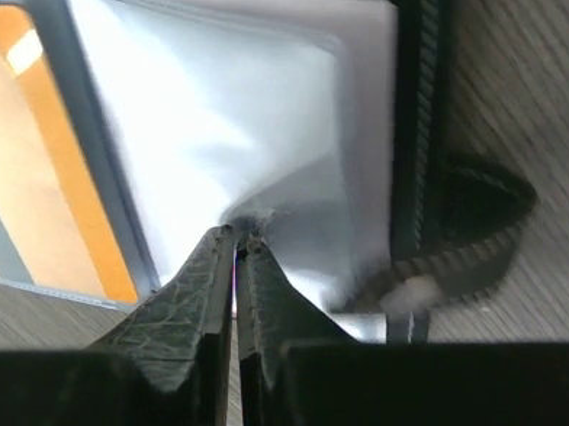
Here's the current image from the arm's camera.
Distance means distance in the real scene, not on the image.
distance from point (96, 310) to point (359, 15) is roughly 147 millimetres
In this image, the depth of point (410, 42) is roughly 100 millimetres.
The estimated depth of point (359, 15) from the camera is 98 millimetres.
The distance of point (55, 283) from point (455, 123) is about 116 millimetres.
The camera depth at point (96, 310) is 208 millimetres.
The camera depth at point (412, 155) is 114 millimetres.
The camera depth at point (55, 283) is 172 millimetres.
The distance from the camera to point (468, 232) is 126 millimetres.
